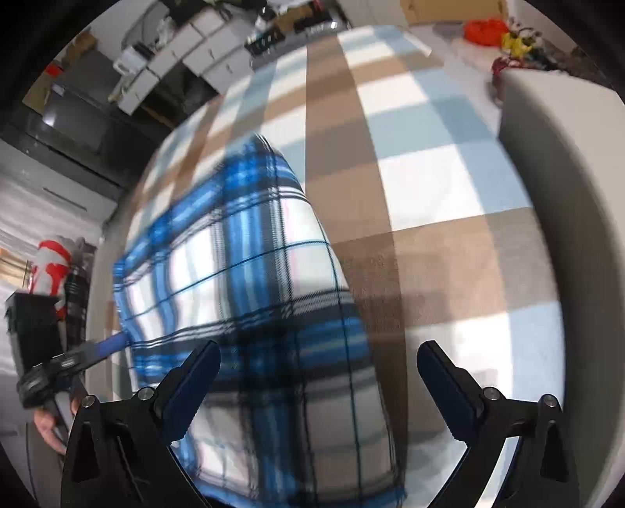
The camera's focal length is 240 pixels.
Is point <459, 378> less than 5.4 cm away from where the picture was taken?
nope
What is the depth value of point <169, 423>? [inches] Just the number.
2.2
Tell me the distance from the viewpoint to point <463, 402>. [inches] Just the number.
2.4
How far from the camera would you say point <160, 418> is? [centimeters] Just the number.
5.2
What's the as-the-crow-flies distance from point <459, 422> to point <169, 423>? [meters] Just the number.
0.097
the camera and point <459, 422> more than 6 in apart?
nope
